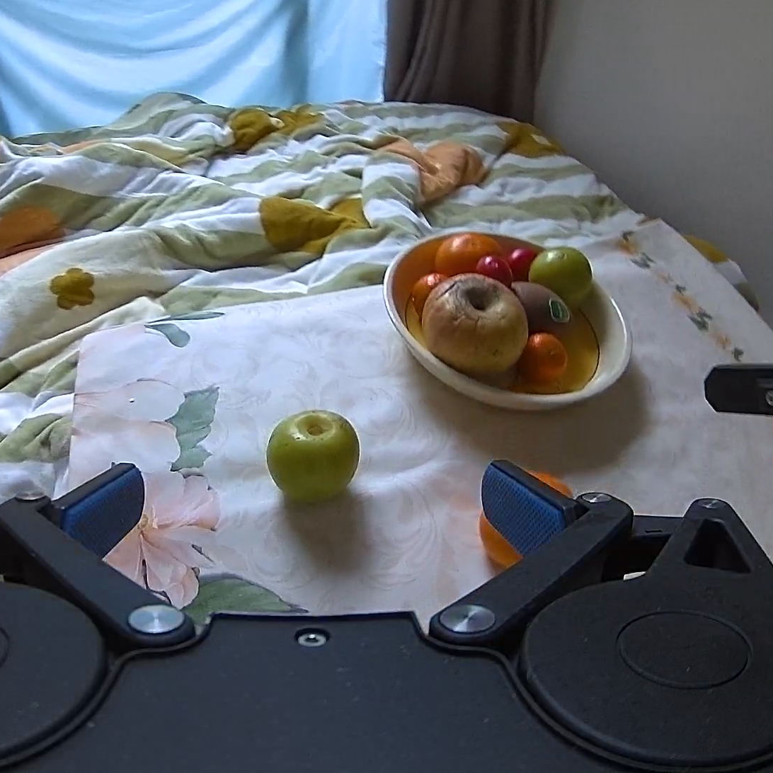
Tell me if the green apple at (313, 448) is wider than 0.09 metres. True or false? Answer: False
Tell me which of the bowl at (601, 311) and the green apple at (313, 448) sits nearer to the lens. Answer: green apple
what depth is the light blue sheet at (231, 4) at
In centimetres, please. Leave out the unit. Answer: 124.7
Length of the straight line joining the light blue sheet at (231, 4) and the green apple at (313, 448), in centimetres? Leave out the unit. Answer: 142.6
